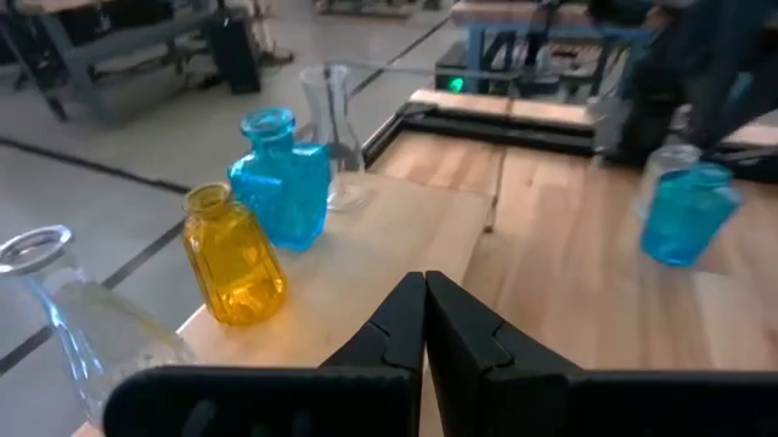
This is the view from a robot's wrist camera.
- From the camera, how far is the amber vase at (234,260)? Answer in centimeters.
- I'd say 28.9 centimeters.
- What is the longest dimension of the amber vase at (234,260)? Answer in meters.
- Estimated 0.115 meters.
